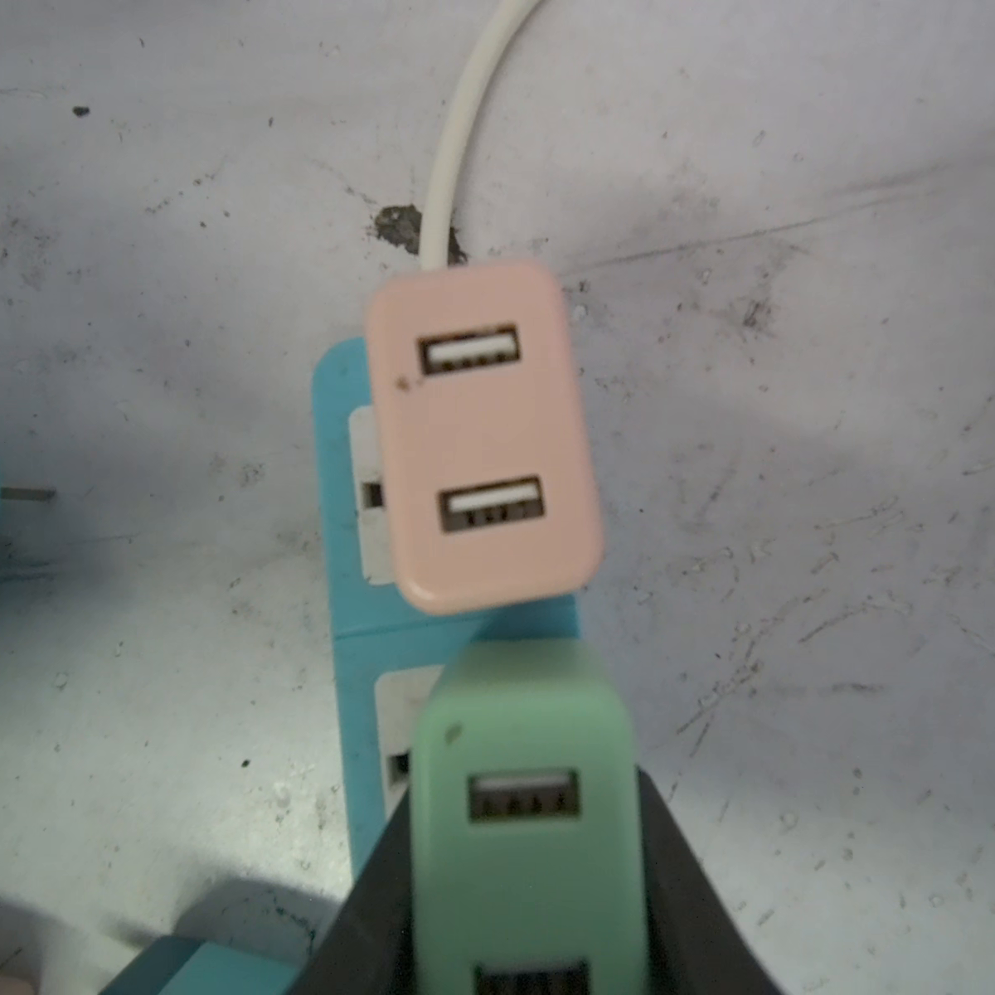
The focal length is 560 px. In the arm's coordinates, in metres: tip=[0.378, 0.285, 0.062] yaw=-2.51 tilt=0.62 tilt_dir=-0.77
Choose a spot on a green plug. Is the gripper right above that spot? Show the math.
Green plug: pixel (526, 789)
Where the gripper would land: (519, 801)
Offset right in the image ~ 0.006 m
Offset up in the image ~ 0.013 m
Image right, in the arm's axes = (cos(yaw), sin(yaw)) = (cos(-2.51), sin(-2.51)) = (-0.807, -0.590)
Image up, in the arm's axes = (-sin(yaw), cos(yaw)) = (0.590, -0.807)
Move = offset right * image right + offset up * image up = 0.006 * (-0.807, -0.590) + 0.013 * (0.590, -0.807) = (0.003, -0.014) m
Goal = tip + move = (0.378, 0.285) + (0.003, -0.014) = (0.381, 0.271) m
Length of the move = sqrt(0.003**2 + (-0.014)**2) = 0.014 m
Lined up (within 0.02 m)? 0.014 < 0.02, so yes
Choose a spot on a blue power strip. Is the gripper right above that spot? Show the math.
Blue power strip: pixel (388, 637)
Where the gripper would land: (519, 801)
Offset right in the image ~ -0.027 m
Offset up in the image ~ 0.024 m
Image right, in the arm's axes = (cos(yaw), sin(yaw)) = (cos(-2.51), sin(-2.51)) = (-0.807, -0.590)
Image up, in the arm's axes = (-sin(yaw), cos(yaw)) = (0.590, -0.807)
Move = offset right * image right + offset up * image up = -0.027 * (-0.807, -0.590) + 0.024 * (0.590, -0.807) = (0.036, -0.003) m
Goal = tip + move = (0.378, 0.285) + (0.036, -0.003) = (0.414, 0.282) m
Length of the move = sqrt(0.036**2 + (-0.003)**2) = 0.036 m
Lined up (within 0.02 m)? 0.036 >= 0.02, so no
